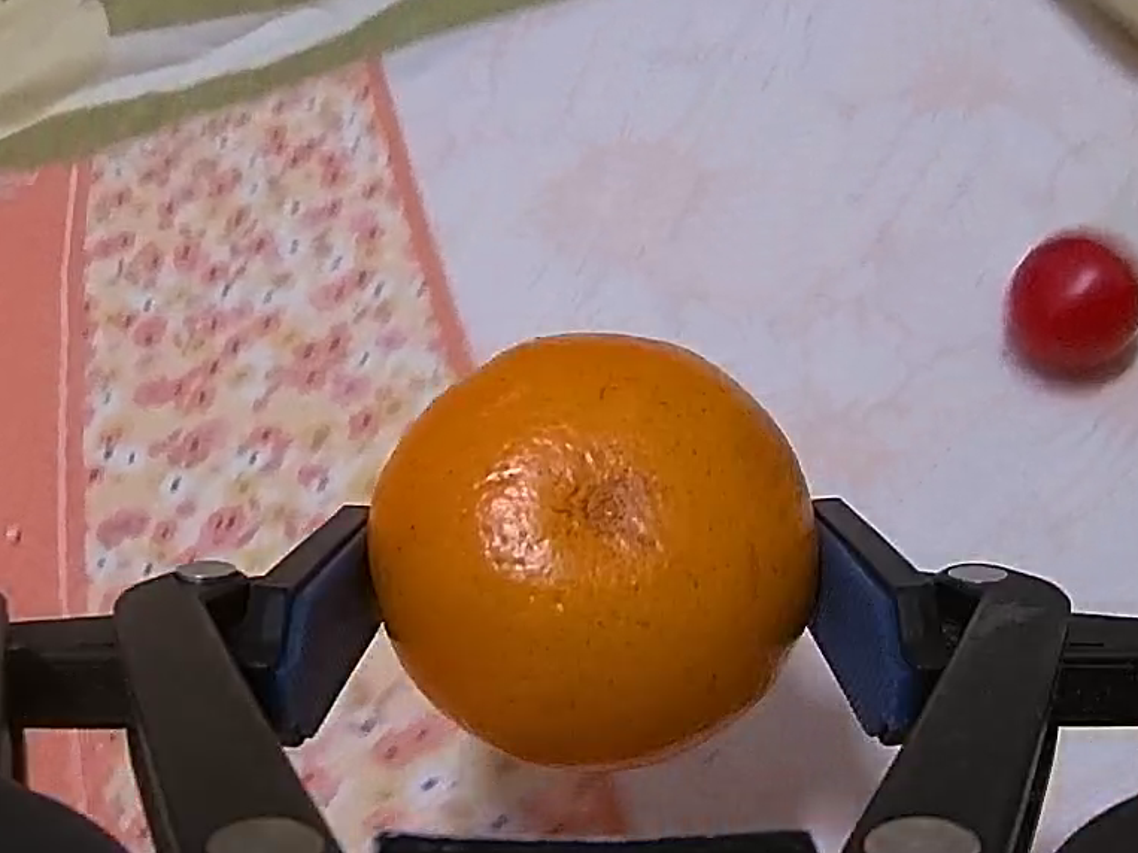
Is `depth(the cherry tomato at column 1079, row 298) - depth(the large orange at column 591, row 528)` negative or positive?
Answer:
Positive.
In Hebrew reading order, which of the cherry tomato at column 1079, row 298 or the large orange at column 591, row 528 would be read first?
Answer:
The cherry tomato.
If the two were slid sideways, each keeping its distance from the camera, until they overlapped in the picture, which of the large orange at column 591, row 528 or the cherry tomato at column 1079, row 298 would be partly hidden?
Answer:
The cherry tomato.
Does moving the cherry tomato at column 1079, row 298 rightward, as the camera sees it, eat into the gap between it and the large orange at column 591, row 528?
Answer:
No.
